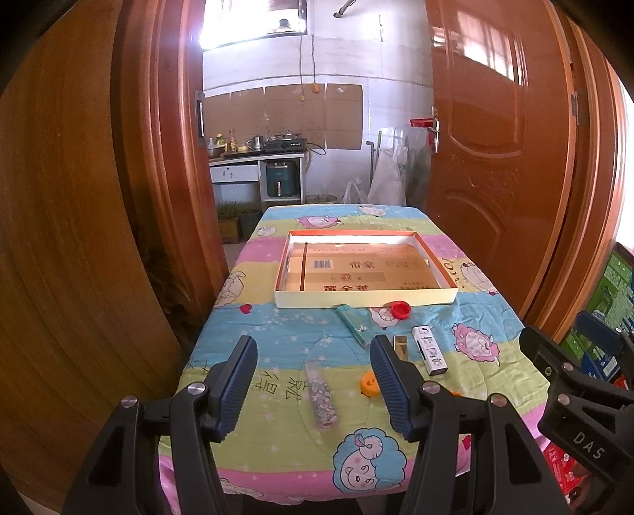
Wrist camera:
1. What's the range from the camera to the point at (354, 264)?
462 millimeters.
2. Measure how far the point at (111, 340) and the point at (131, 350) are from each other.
33 millimeters.
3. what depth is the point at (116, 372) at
181 millimeters.
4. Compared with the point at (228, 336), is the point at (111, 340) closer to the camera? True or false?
True.
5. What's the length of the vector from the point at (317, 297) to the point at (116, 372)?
290 millimeters.
